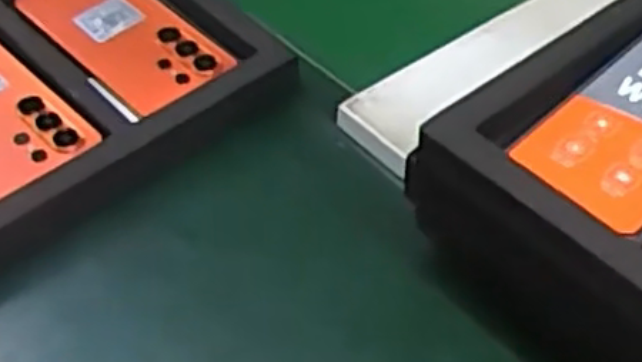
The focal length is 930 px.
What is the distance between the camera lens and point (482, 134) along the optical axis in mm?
457

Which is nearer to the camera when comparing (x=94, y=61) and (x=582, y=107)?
(x=582, y=107)

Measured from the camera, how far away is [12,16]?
2.179 ft

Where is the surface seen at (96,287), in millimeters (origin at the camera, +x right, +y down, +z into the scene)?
(-130, 62, 546)

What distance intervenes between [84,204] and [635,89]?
32.4cm

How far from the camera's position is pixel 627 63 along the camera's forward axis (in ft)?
1.676

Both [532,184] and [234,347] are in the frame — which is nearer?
[532,184]

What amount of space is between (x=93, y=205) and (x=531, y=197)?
0.888 feet

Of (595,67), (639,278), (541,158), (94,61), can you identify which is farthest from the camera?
(94,61)

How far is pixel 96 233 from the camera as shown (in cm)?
56.0

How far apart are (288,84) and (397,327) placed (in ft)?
0.597

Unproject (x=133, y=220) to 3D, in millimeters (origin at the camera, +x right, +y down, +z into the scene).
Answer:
(-113, 24, 567)

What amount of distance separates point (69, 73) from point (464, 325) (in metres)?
0.309

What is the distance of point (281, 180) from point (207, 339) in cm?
11.9

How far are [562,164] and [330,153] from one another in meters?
0.188

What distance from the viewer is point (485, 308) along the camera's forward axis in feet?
1.710

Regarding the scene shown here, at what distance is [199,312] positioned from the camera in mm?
532

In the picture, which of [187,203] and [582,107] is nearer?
[582,107]

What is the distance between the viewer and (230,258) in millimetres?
554

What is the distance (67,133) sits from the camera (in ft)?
1.922

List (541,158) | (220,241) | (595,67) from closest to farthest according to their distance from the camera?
(541,158), (595,67), (220,241)

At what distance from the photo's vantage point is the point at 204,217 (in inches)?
22.54

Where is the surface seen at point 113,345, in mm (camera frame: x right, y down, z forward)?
(-114, 90, 516)
